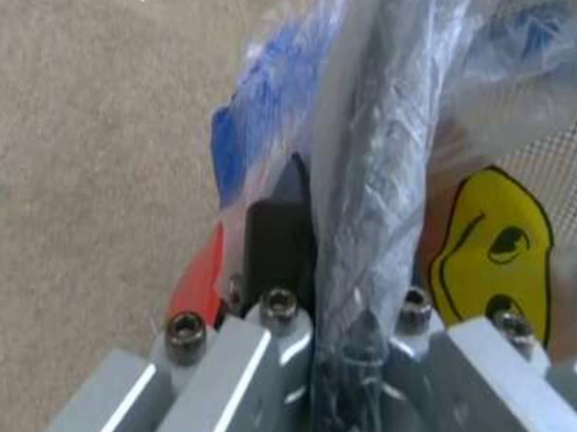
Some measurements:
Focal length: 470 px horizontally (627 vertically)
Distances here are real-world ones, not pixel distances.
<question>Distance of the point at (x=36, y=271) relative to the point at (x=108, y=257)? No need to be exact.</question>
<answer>50 mm</answer>
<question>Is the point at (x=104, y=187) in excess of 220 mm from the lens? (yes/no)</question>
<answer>yes</answer>
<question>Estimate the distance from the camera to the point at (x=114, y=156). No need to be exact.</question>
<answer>377 mm</answer>
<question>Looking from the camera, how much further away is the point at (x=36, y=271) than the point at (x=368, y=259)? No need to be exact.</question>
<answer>233 mm</answer>
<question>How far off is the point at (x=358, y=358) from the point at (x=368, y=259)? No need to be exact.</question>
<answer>15 mm</answer>
